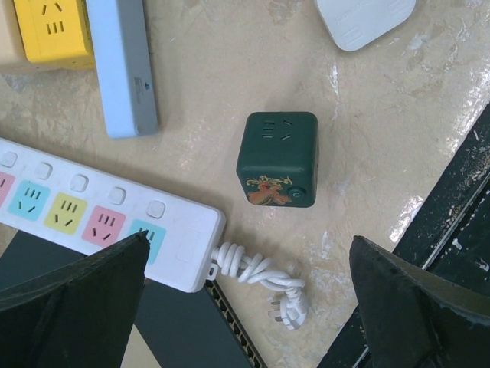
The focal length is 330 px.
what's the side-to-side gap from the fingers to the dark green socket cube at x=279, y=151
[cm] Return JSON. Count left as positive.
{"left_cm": -1.7}

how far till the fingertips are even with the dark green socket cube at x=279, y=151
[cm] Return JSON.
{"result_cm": 9.5}

